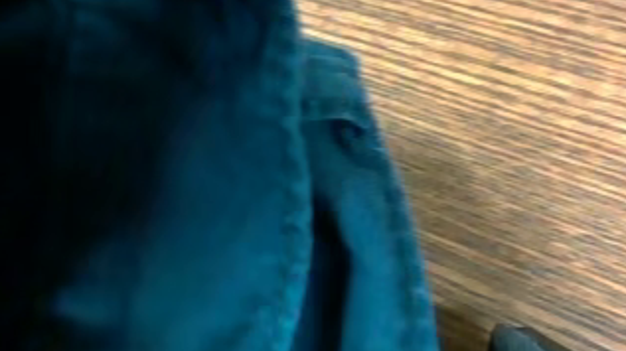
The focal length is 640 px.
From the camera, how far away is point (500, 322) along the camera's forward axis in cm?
11.2

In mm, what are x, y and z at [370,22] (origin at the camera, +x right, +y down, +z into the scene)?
(11, -32, 135)

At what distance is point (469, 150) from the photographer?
0.123 m

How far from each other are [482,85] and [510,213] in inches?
1.00

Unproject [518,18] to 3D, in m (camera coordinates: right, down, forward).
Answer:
(0.040, -0.031, 0.132)

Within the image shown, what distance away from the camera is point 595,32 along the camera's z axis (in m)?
0.129

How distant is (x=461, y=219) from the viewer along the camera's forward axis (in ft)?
0.388

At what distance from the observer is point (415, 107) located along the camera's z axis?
127mm

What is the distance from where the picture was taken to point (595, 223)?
0.116 meters

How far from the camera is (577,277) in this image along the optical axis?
0.113 m

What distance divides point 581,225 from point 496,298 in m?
0.019

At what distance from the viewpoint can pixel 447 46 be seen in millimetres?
131

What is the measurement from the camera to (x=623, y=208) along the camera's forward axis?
0.117 m

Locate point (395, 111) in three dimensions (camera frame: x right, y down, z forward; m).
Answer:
(0.015, -0.013, 0.127)
